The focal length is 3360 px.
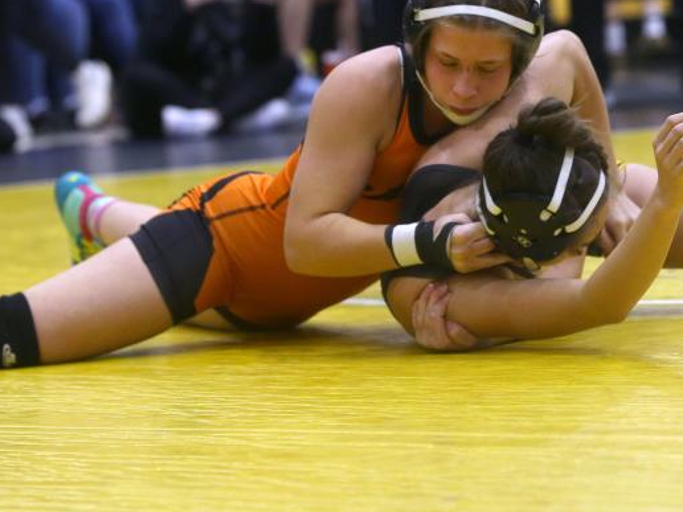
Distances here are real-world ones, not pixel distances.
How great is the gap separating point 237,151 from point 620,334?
8.57m

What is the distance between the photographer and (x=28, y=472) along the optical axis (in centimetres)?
490

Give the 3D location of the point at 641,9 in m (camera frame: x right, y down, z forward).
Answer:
(1.83, -1.50, 20.40)

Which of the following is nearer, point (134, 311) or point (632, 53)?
point (134, 311)

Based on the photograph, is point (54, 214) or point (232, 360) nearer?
point (232, 360)

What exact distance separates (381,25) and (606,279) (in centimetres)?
1103

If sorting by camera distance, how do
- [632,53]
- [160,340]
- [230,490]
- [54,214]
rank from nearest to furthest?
[230,490]
[160,340]
[54,214]
[632,53]

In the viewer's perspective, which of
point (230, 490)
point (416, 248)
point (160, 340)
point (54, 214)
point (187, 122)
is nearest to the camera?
point (230, 490)

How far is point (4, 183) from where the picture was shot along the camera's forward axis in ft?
44.8

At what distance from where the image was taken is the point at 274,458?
484 centimetres

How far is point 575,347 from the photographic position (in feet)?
20.1

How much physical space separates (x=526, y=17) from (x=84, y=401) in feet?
3.37

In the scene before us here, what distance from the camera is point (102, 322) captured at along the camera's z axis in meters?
6.59

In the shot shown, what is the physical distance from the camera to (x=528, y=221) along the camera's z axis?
5707 mm

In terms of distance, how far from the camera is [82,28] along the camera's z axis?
1844 centimetres

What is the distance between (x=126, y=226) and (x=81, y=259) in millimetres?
547

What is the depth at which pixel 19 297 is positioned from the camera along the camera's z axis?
21.7ft

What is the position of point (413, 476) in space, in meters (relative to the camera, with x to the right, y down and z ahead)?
(0.10, 0.30, 4.50)

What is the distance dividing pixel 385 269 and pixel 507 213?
454 mm

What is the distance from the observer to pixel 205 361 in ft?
21.6

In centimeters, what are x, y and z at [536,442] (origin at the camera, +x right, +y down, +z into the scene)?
(27, 26, 472)

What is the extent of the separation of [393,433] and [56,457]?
1.66 ft

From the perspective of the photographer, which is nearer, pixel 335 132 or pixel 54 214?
pixel 335 132
